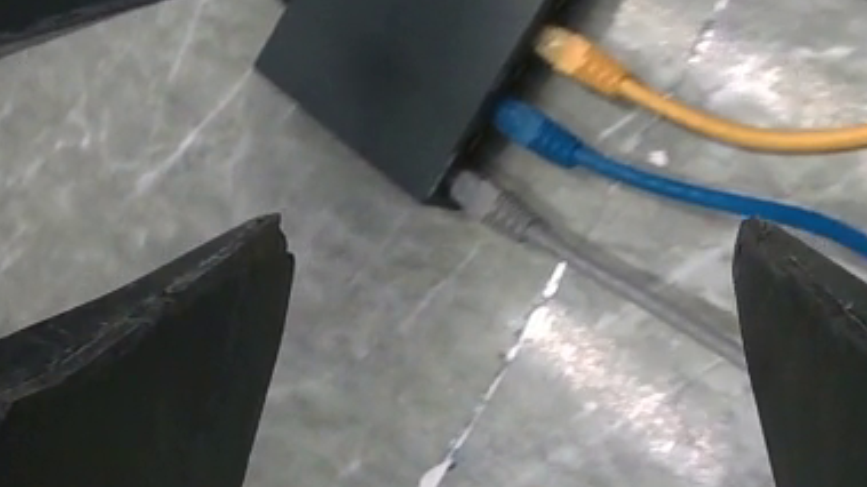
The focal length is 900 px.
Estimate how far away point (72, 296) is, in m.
0.412
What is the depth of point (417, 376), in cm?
32.4
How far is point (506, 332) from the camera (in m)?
0.311
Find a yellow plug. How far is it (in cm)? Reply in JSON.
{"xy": [570, 56], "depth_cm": 29.9}
